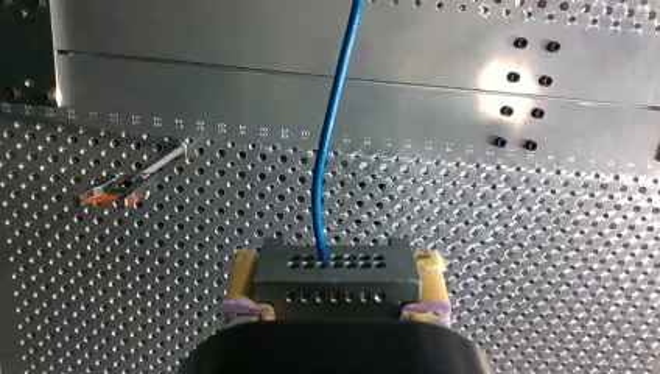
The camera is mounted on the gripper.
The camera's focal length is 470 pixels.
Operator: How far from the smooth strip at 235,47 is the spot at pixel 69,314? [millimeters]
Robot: 334mm
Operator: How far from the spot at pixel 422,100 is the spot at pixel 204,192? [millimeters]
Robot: 229mm
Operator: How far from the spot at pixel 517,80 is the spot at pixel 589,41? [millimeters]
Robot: 70mm
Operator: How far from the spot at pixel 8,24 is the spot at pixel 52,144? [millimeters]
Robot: 109mm
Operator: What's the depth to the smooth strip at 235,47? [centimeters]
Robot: 42.3cm
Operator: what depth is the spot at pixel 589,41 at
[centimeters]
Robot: 42.5cm
